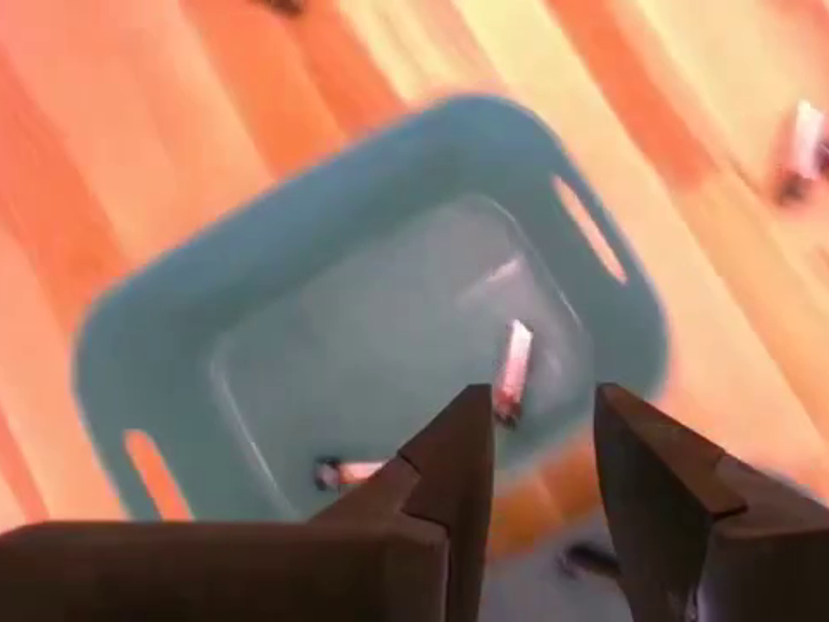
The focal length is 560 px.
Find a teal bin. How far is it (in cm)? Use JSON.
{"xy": [284, 346], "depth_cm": 28.0}
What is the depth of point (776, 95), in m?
0.30
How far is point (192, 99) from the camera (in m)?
0.30
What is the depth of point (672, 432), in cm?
8.2
